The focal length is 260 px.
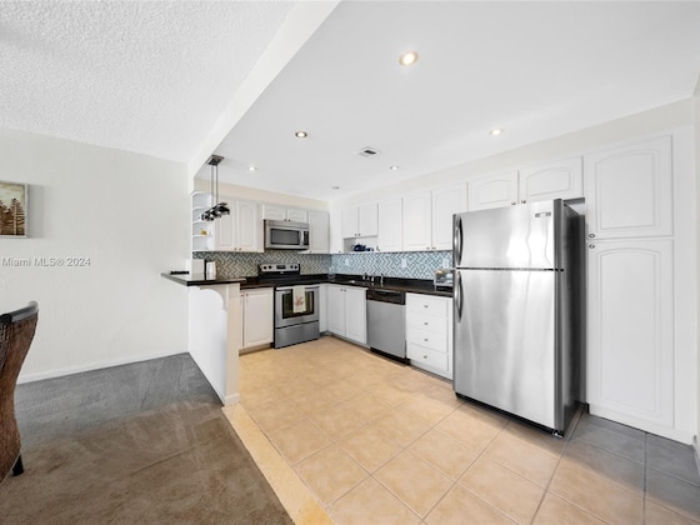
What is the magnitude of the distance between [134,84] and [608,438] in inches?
168

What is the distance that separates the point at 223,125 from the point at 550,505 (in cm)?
334

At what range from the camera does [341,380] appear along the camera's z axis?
2708 mm

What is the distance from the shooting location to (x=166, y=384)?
2.50 m

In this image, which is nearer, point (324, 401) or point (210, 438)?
point (210, 438)

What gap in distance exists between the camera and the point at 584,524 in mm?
1354

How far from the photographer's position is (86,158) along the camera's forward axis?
2.68m

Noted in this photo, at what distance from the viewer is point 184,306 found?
3354 mm

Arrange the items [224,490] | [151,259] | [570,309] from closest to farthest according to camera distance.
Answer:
[224,490]
[570,309]
[151,259]

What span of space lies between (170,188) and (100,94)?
1425 millimetres

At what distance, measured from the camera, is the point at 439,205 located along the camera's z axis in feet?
10.6

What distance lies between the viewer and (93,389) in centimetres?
233

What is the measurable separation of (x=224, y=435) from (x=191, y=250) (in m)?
2.43

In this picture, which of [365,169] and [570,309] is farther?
[365,169]

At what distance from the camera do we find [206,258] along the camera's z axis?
3701mm

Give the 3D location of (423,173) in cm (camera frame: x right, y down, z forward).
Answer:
(89, -113, 343)

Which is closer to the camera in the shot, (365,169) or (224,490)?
(224,490)

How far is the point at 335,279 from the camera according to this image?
4.80 m

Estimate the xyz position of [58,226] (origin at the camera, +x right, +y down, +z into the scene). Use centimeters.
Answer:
(-310, -38, 253)

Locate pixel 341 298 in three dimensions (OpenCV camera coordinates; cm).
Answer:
(-17, 54, 400)

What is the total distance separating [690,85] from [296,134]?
2.64m

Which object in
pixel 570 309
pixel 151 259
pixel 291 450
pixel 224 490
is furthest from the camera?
pixel 151 259

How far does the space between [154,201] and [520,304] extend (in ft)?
13.3
